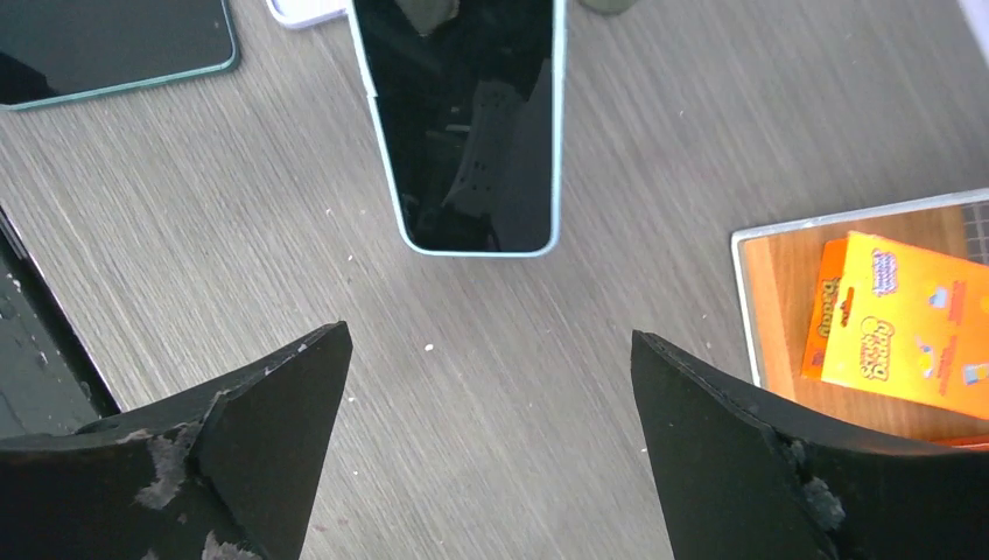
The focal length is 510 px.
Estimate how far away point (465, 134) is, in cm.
19.6
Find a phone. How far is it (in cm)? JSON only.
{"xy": [462, 61], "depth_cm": 17.8}
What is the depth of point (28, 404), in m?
0.311
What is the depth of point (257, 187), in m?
0.333
